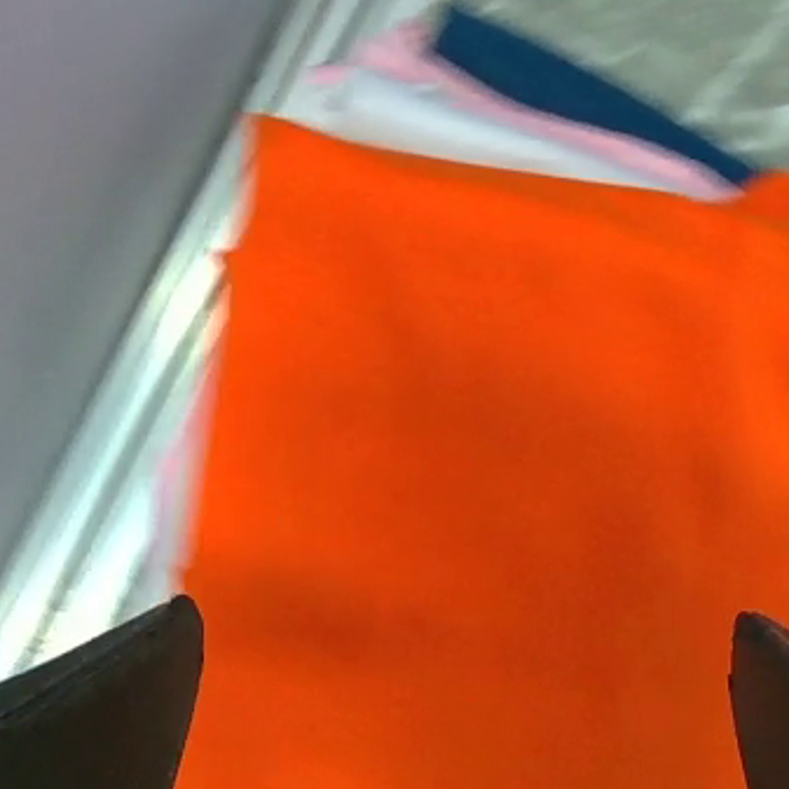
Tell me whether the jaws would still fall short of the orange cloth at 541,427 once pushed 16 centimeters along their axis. no
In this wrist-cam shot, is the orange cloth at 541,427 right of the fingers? yes
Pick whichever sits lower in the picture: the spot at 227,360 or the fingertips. the fingertips
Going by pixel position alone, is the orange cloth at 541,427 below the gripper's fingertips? no
